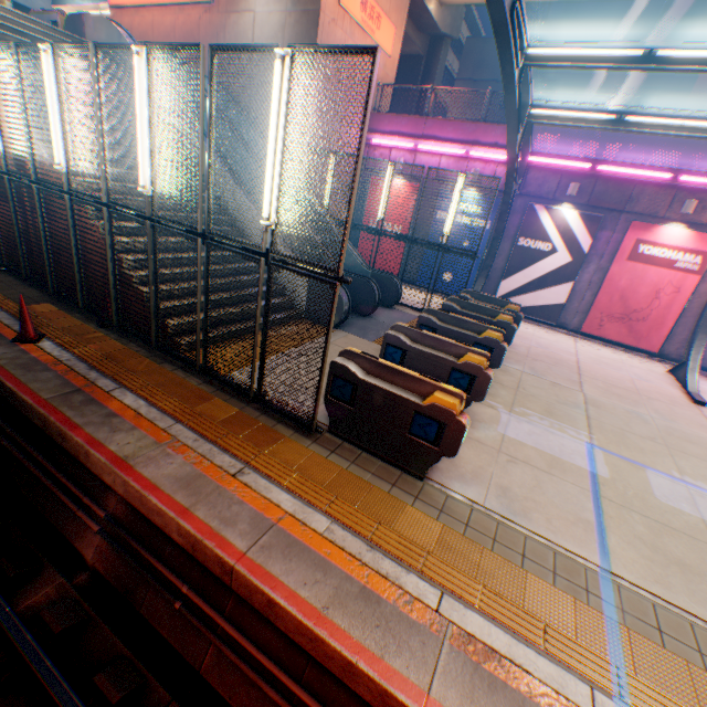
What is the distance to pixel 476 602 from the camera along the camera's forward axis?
11.8 feet

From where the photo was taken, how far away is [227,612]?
370 centimetres

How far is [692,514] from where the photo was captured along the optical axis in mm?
5508

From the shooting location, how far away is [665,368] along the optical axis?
12.8 meters

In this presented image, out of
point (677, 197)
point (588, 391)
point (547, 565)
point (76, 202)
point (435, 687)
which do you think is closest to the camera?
point (435, 687)

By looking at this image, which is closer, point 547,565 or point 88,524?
point 547,565

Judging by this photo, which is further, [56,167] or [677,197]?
[677,197]

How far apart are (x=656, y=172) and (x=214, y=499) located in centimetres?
1556

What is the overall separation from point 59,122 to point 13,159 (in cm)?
313

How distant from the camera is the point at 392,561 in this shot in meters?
3.85

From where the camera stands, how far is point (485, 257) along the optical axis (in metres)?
14.1

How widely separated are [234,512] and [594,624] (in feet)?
13.0

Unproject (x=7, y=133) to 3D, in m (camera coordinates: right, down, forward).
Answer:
(-7.91, -5.04, 8.08)

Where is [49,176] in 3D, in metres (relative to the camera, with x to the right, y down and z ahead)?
(-6.21, -3.62, 7.21)

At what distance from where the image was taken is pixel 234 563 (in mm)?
3516

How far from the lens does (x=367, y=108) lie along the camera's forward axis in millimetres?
3775

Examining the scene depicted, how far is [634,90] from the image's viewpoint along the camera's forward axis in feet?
87.0

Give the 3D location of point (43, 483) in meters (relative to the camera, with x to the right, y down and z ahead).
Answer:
(-4.40, 1.84, 5.02)

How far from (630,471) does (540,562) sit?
3.44 meters

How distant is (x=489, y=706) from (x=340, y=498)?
2.29 metres

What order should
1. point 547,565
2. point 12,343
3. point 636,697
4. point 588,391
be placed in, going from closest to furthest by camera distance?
point 636,697 → point 547,565 → point 12,343 → point 588,391

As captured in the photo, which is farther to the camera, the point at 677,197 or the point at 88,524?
the point at 677,197

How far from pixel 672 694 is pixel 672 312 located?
45.2 feet
